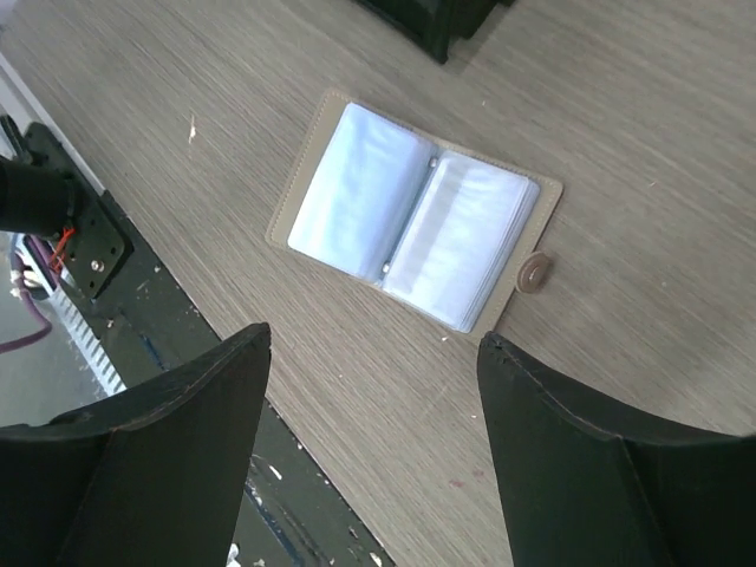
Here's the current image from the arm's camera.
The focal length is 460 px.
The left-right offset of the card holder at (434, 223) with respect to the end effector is 3.5 cm right.
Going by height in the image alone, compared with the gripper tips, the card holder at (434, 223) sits higher.
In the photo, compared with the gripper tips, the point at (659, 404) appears lower.
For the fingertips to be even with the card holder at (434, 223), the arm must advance 12.4 cm.
